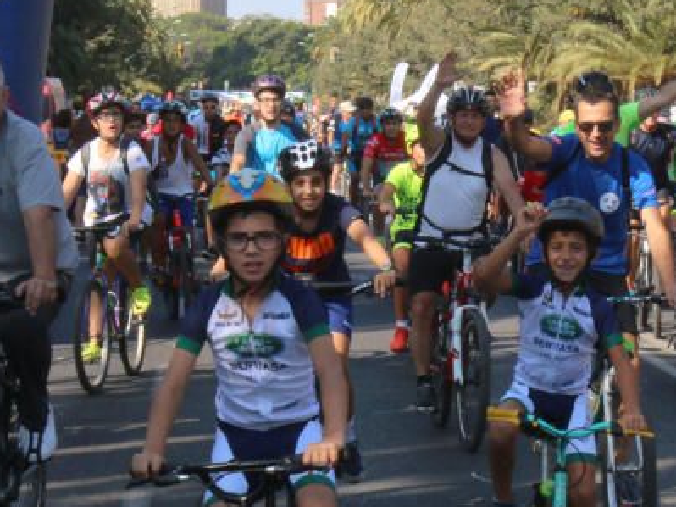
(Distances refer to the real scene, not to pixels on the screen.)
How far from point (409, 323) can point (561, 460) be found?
657 centimetres

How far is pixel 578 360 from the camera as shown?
7285 millimetres

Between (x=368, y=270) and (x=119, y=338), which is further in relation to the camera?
(x=368, y=270)

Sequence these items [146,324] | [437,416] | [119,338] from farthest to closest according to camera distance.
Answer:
[146,324], [119,338], [437,416]

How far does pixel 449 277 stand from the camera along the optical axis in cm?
1211

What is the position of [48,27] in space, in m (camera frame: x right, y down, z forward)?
(-2.36, -1.84, 17.35)

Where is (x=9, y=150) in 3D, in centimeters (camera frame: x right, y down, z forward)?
(-126, -39, 812)

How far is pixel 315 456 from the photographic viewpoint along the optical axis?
519 cm

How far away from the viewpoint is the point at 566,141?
9.39 meters

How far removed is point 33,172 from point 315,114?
2080 inches

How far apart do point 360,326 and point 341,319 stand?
8940 millimetres

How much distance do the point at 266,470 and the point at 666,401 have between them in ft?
26.3

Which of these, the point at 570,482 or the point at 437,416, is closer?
the point at 570,482

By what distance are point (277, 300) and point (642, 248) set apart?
12281 mm

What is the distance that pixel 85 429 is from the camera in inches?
473

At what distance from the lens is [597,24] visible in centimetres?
6983

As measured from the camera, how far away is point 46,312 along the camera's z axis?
8101mm

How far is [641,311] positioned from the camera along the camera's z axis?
1634 cm

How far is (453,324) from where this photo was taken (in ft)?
37.9

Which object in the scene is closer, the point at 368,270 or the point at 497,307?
the point at 497,307

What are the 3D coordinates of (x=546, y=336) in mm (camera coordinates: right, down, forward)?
(735, 292, 7276)

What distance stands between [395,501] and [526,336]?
2.48 meters

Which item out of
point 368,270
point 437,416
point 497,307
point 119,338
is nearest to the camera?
point 437,416
